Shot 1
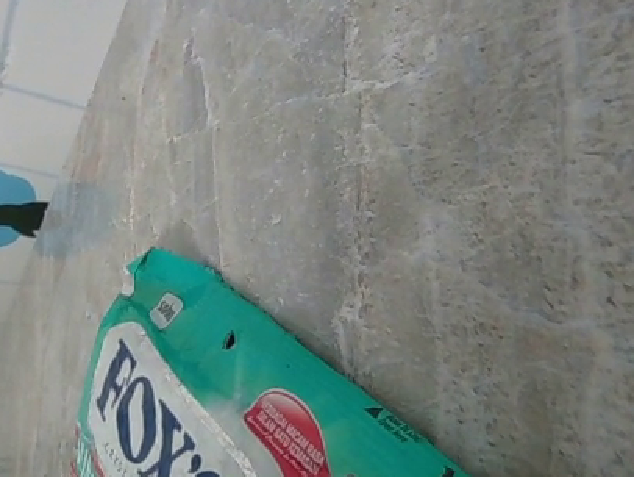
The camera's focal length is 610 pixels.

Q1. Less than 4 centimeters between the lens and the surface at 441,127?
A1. No

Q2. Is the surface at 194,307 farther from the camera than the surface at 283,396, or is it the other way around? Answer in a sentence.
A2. Given the surface at 194,307 and the surface at 283,396, the farther one from the lens is the surface at 194,307.

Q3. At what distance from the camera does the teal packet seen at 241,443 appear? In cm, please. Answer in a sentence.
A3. The camera sees the teal packet seen at 241,443 at a depth of 11 centimeters.

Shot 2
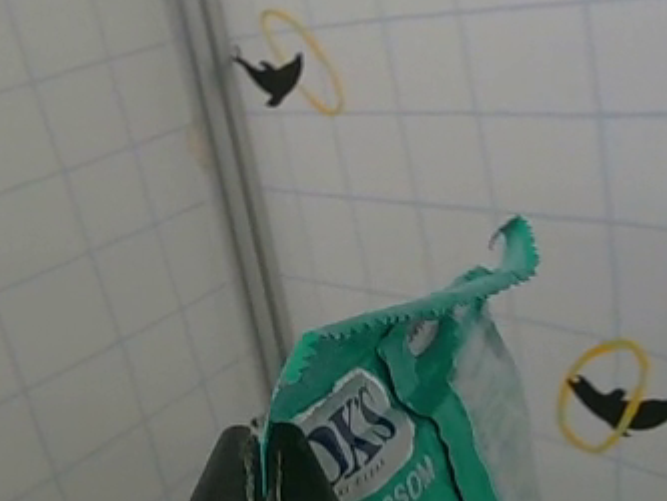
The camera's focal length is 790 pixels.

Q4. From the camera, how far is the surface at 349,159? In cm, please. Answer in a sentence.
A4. The surface at 349,159 sits 65 centimeters from the camera.

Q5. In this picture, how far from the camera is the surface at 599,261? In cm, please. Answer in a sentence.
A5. In this image, the depth of the surface at 599,261 is roughly 54 centimeters.

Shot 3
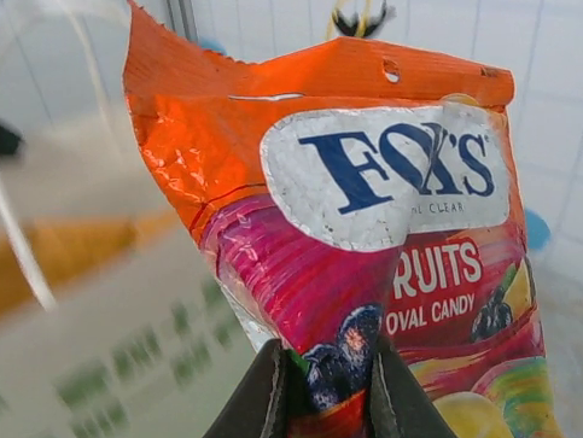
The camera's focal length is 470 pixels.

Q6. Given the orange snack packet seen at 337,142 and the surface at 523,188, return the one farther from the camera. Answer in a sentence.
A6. Depth comparison of the orange snack packet seen at 337,142 and the surface at 523,188: the farther is the surface at 523,188.

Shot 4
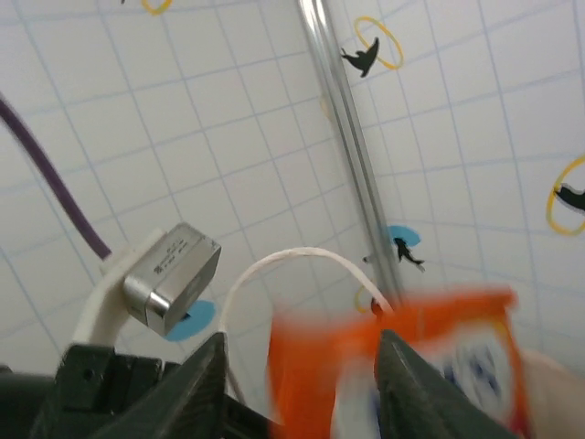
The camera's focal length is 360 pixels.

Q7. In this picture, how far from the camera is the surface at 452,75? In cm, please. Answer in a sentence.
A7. The depth at the surface at 452,75 is 46 centimeters.

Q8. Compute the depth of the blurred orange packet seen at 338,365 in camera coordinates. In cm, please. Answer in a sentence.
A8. The distance from the camera to the blurred orange packet seen at 338,365 comes out to 13 centimeters.

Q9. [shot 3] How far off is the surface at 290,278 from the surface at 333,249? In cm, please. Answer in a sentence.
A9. The distance from the surface at 333,249 to the surface at 290,278 is 1 centimeter.

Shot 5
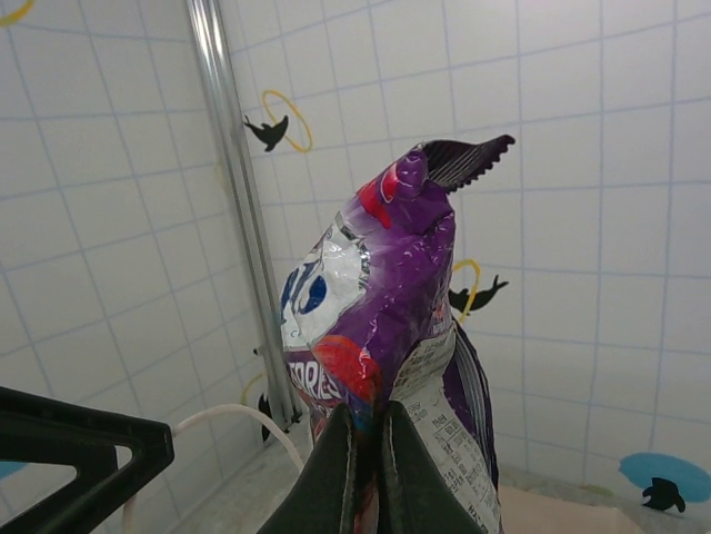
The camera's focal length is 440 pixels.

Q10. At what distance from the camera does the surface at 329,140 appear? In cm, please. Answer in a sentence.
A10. From where the picture was taken, the surface at 329,140 is about 59 centimeters away.

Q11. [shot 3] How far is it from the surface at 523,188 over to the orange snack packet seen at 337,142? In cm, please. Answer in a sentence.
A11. The estimated distance from the orange snack packet seen at 337,142 to the surface at 523,188 is 49 centimeters.

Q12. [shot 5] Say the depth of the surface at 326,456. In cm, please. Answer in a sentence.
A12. The distance from the camera to the surface at 326,456 comes out to 7 centimeters.

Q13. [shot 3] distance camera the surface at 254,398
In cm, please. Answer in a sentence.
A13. Seen from the camera, the surface at 254,398 lies at a depth of 7 centimeters.

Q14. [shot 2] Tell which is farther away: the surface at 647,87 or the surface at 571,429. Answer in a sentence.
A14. Checking the surface at 647,87 against the surface at 571,429, the farther from the camera turns out to be the surface at 571,429.

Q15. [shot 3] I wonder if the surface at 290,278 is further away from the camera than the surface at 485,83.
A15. No

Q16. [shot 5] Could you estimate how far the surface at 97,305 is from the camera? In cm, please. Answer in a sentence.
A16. The distance between the lens and the surface at 97,305 is 52 centimeters.

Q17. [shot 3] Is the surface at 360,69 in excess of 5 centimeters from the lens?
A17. Yes

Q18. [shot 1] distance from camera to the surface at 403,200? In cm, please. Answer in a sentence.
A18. The z-distance from the camera to the surface at 403,200 is 11 centimeters.

